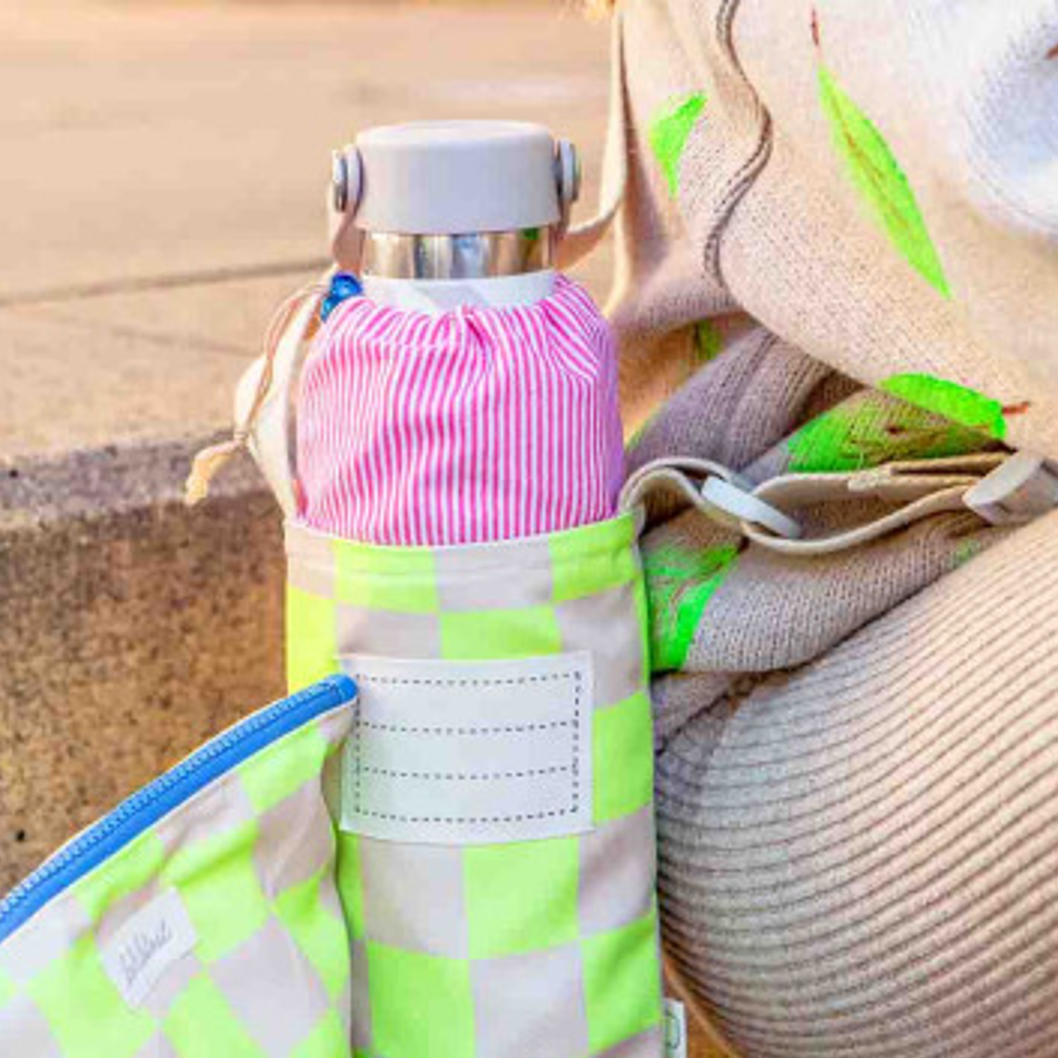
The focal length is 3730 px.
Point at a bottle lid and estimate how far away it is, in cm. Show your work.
Location: (457, 178)
Edges: (334, 178), (576, 175)
Size in pixels = √((576 - 334)² + (178 - 175)²) = 242 px
True size ≈ 6.3 cm
Distance from the camera = focal length · true size / size in pixels = 3730 · 6.3 / 242 = 97.1 cm
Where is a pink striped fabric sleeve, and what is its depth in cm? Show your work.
Location: (460, 421)
Edges: (298, 442), (618, 406)
Size in pixels = √((618 - 298)² + (442 - 406)²) = 322 px
True size ≈ 8.4 cm
Distance from the camera = focal length · true size / size in pixels = 3730 · 8.4 / 322 = 97.3 cm
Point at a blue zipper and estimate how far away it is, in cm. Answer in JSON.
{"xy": [82, 864], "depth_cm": 93.2}
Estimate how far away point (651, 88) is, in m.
1.03
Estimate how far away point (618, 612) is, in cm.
99.7
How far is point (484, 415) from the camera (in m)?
0.96
